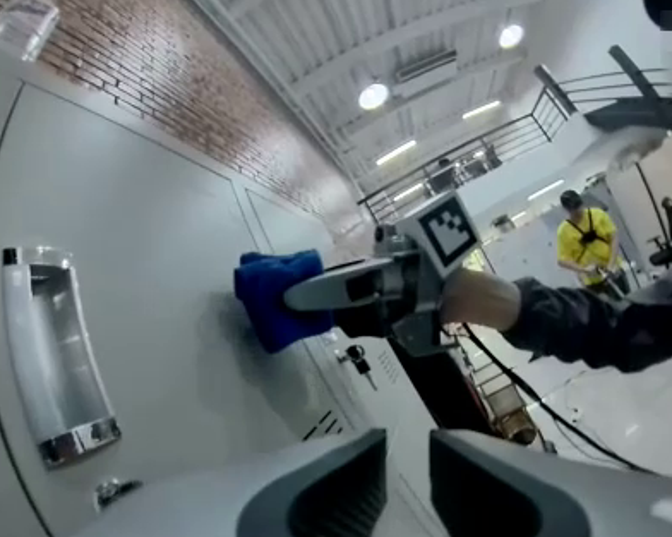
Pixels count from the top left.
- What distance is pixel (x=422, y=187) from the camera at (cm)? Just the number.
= 485.7
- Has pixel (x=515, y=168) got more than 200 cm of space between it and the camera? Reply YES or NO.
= YES
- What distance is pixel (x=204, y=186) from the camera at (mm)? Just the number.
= 304
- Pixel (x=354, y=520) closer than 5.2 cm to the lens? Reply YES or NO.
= NO
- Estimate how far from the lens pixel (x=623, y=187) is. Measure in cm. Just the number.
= 251.7
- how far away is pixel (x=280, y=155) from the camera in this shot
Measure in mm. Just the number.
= 2328
